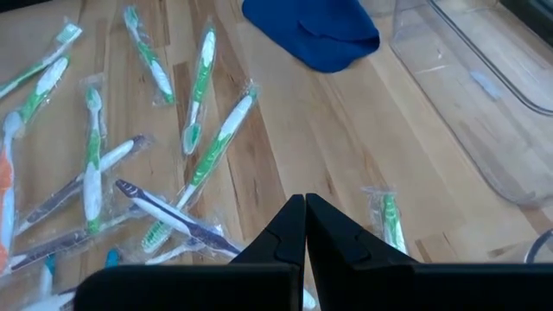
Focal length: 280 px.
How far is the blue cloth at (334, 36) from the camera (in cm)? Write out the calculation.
True span ≈ 13.1 cm
Endpoints: (268, 36), (378, 36)
Apparent span = 378 - 268 = 110 px
Distance = focal length × true span / apparent span = 280 × 13.1 / 110 = 33.3 cm
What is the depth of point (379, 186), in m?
0.239
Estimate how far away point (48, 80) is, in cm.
33.4
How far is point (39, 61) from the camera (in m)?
0.355
